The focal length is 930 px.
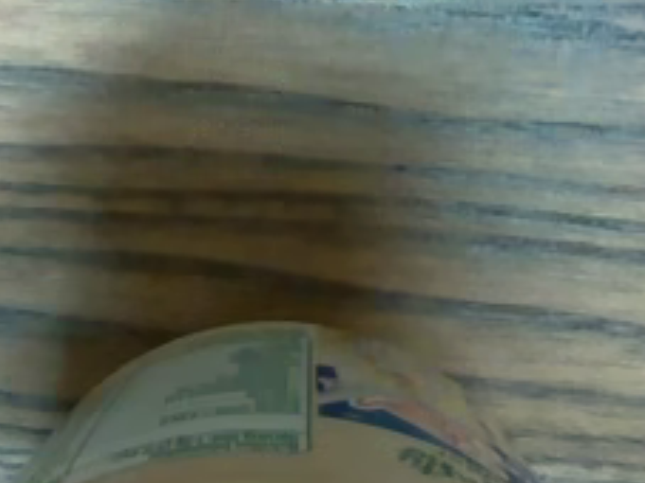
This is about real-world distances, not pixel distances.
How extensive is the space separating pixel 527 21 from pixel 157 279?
0.055 meters

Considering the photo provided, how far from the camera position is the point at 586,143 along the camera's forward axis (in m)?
0.115

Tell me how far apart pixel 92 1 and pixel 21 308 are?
39 millimetres

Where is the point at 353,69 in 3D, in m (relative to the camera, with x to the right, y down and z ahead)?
(0.004, -0.021, 0.114)

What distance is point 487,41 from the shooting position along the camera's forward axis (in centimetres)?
11.4

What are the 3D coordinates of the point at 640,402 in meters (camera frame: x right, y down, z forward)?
(0.041, 0.021, 0.119)

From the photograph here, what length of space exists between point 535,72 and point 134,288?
0.056 m

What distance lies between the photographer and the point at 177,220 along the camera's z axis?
0.116 metres

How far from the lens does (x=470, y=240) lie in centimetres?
11.7

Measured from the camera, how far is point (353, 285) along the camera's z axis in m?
0.117

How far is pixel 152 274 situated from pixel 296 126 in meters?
0.026

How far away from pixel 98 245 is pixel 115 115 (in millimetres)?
16

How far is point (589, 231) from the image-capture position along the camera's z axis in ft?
0.383

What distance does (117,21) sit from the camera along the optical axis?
4.44 inches

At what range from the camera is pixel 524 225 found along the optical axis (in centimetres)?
11.6

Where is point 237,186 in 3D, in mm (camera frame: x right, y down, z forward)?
(-11, -7, 115)

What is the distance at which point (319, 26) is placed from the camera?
11.3cm
